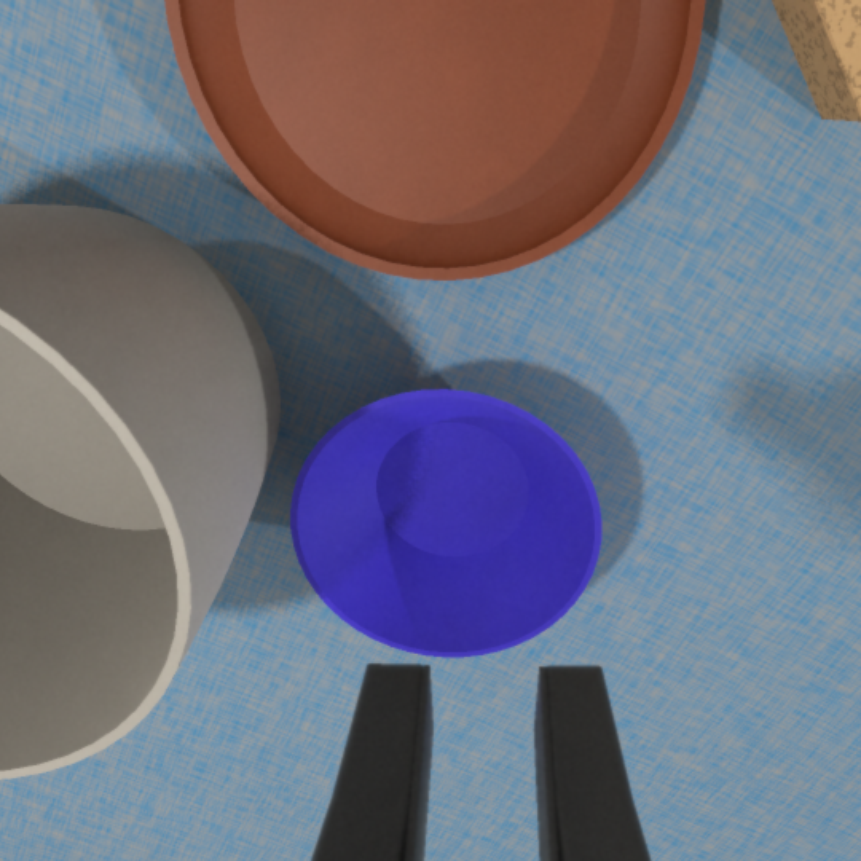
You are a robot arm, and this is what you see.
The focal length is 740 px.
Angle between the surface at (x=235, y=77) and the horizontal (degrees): 29
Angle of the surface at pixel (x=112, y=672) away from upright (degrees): 4
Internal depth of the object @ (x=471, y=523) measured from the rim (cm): 3.5
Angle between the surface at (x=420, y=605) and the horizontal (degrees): 54
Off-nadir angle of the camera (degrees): 25
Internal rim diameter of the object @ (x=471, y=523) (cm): 11.9
